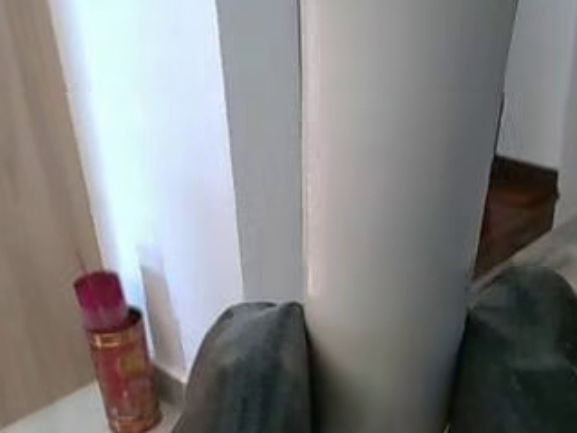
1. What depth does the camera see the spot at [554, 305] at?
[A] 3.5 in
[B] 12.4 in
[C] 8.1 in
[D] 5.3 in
[A]
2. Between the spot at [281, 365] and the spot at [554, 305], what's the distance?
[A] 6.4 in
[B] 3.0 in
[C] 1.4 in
[C]
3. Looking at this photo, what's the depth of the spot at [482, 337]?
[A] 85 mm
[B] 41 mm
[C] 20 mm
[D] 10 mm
[A]
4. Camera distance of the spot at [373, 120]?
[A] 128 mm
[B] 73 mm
[B]
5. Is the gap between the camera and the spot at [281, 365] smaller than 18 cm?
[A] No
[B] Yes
[B]
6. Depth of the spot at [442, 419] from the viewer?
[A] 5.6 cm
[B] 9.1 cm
[B]
